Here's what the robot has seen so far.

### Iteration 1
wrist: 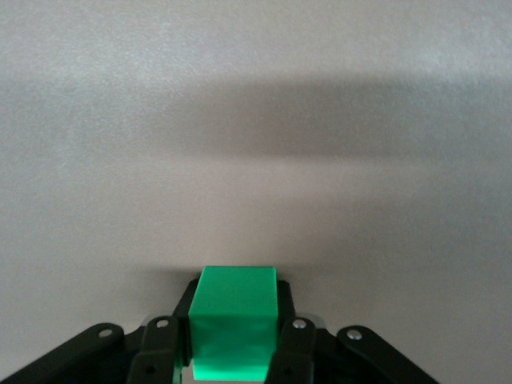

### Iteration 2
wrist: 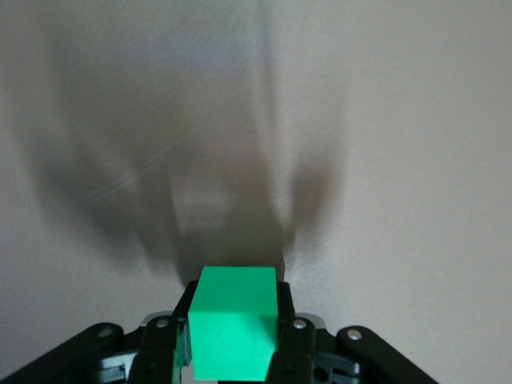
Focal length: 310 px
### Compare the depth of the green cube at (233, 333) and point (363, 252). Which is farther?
point (363, 252)

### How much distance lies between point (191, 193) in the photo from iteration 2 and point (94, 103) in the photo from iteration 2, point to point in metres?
0.056 meters

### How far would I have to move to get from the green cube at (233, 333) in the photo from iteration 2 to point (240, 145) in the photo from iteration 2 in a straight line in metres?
0.077 meters

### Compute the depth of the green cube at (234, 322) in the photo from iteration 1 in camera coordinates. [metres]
0.115 meters

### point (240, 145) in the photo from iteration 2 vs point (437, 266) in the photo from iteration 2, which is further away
point (437, 266) in the photo from iteration 2

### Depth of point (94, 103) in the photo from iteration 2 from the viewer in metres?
0.130 meters

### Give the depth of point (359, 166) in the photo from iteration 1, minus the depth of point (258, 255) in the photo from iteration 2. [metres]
-0.030 meters

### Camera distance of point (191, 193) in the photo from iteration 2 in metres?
0.146 meters

